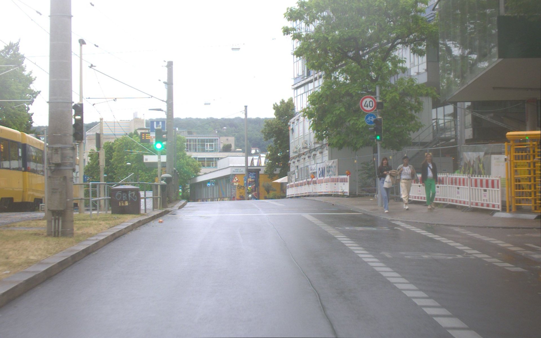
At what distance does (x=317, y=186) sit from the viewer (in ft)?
199

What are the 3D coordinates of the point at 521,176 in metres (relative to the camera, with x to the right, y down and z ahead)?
(7.07, 0.31, 27.00)

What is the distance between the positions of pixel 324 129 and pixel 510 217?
2643cm

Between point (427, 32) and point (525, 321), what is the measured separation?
4087cm

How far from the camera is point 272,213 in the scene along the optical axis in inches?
1188

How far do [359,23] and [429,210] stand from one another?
2021 cm

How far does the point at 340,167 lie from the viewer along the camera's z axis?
173 ft

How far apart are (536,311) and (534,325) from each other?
1.05 m

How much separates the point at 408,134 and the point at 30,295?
39.2 m

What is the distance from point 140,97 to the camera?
149 feet

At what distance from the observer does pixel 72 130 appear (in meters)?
17.5

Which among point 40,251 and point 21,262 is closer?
point 21,262

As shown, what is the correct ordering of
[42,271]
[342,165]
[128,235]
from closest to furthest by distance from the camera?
[42,271] < [128,235] < [342,165]

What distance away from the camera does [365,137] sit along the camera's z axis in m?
48.9

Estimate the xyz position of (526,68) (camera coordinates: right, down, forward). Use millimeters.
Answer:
(8494, -3190, 31838)

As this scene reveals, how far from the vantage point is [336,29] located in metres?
48.5

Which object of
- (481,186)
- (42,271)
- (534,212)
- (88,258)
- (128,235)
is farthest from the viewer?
(481,186)

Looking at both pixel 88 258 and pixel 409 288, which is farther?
pixel 88 258

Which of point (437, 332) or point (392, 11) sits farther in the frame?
point (392, 11)

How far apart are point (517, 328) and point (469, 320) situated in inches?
21.9

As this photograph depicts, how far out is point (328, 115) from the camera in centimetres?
4963

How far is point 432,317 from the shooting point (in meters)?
9.71

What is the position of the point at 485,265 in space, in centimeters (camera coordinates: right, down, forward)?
(341, 156, 1524)
